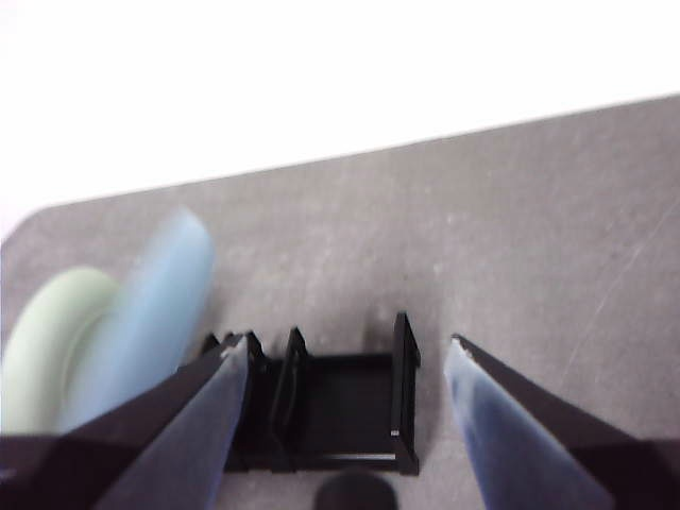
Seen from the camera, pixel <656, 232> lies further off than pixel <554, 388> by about 3.4 inches.
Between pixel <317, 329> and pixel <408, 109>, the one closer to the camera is pixel <317, 329>.
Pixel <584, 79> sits 26.9 inches from the camera.
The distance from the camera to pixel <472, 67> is 27.2 inches.
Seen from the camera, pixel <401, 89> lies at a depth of 28.5 inches.
